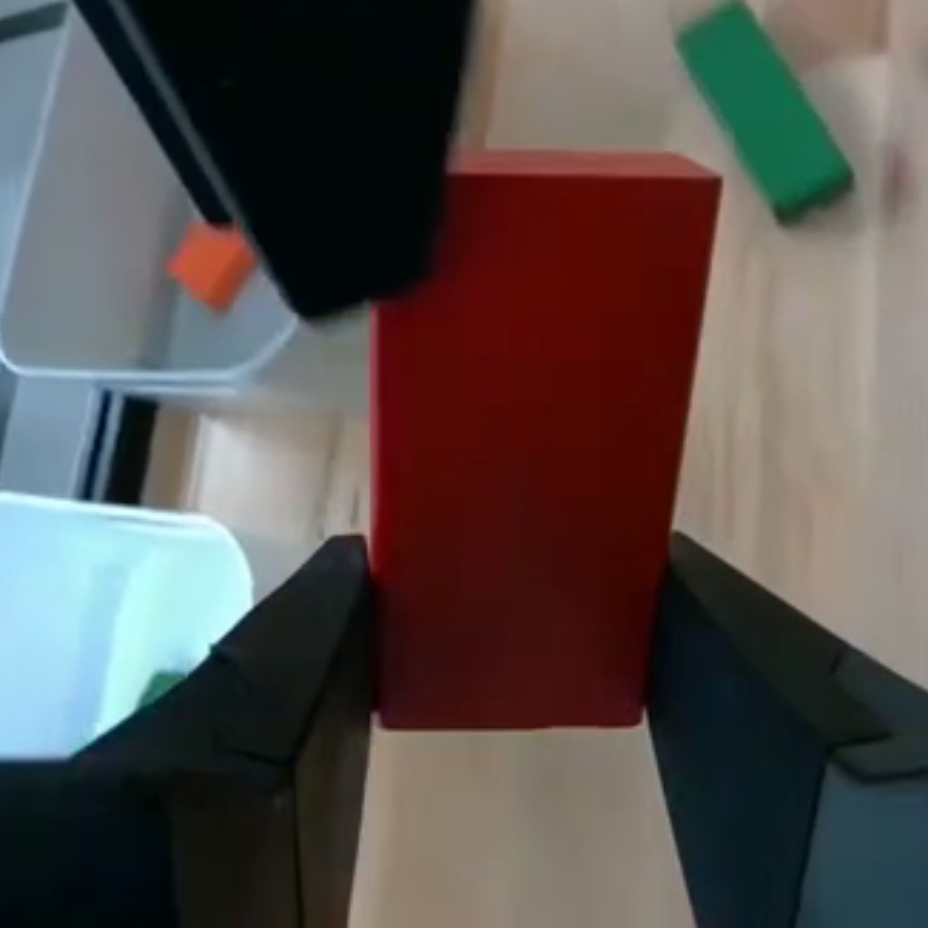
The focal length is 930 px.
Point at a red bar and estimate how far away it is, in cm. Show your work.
Location: (536, 431)
Edges: (370, 418), (678, 461)
Span in the image = √((678 - 370)² + (461 - 418)²) = 311 px
Physical span ≈ 2.9 cm
Distance from the camera = focal length × physical span / span in the image = 930 × 2.9 / 311 = 8.7 cm
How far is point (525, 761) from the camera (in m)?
0.279
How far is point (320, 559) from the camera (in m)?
0.096
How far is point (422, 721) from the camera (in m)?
0.098
